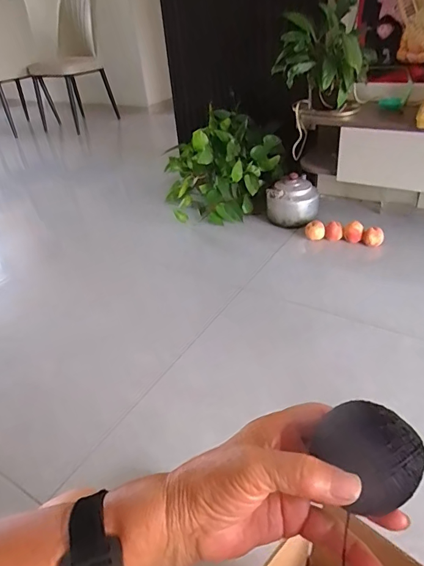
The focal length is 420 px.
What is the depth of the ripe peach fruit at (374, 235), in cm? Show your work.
Opposite edges: (362, 237), (384, 237)
Real size ≈ 7.7 cm
Apparent size = 384 - 362 = 22 px
Distance = focal length · real size / apparent size = 420 · 7.7 / 22 = 147.0 cm
